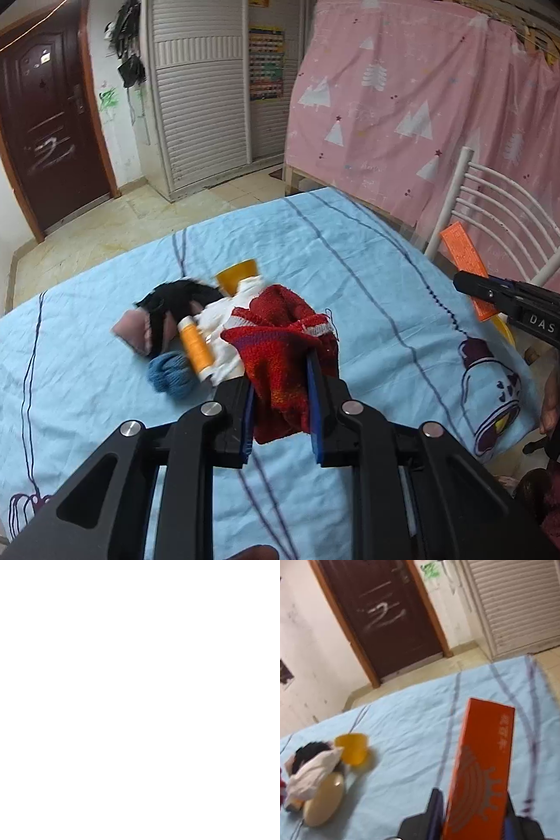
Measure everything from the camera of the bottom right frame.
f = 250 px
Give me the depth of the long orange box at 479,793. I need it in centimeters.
~9.3 centimeters
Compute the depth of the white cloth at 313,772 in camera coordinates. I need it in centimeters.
~22.2 centimeters
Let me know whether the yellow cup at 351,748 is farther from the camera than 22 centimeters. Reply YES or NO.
YES
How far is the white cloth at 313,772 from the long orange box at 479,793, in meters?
~0.185 meters
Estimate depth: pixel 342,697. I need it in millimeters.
~2553 millimeters
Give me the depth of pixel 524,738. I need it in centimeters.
~20.3 centimeters
